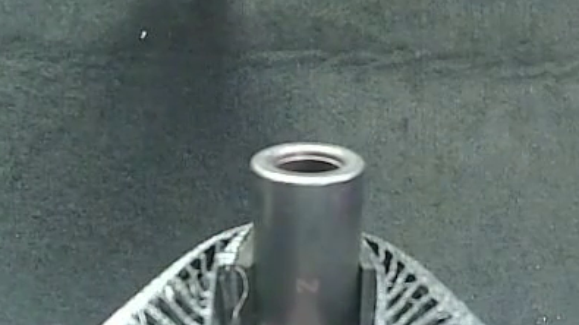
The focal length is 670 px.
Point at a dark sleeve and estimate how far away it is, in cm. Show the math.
Position in the image: (307, 223)
Opposite edges: (254, 256), (359, 259)
Size in the image = sqrt((359 - 254)**2 + (259 - 256)**2) = 105 px
Actual size ~ 1.9 cm
Distance from the camera = focal length * actual size / size in the image = 670 * 1.9 / 105 = 12.1 cm
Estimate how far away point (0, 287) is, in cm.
26.9
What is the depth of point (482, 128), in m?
0.29
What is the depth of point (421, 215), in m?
0.27
